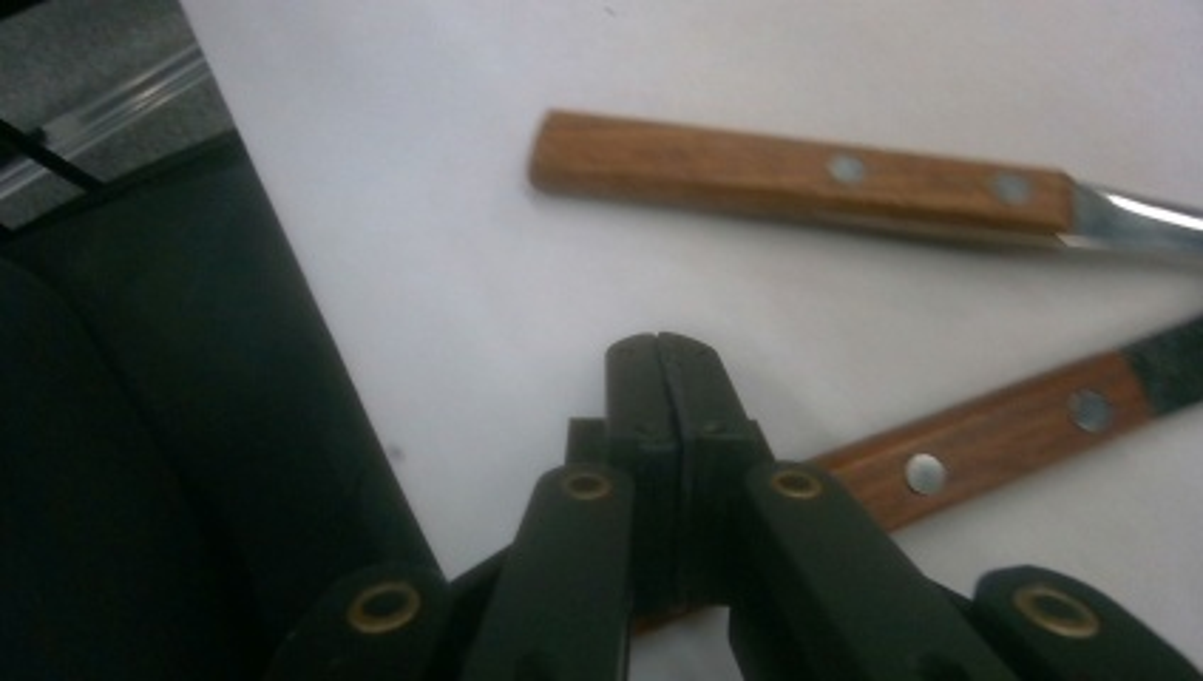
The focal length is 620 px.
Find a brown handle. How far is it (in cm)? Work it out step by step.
Pixel: (758, 177)
Edge pixels: (538, 149), (1071, 212)
Apparent size = sqrt((1071 - 538)**2 + (212 - 149)**2) = 537 px
Actual size ~ 9.5 cm
Distance = focal length * actual size / apparent size = 620 * 9.5 / 537 = 11.0 cm
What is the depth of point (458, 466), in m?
0.115
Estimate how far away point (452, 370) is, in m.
0.122
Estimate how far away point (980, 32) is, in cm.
13.2
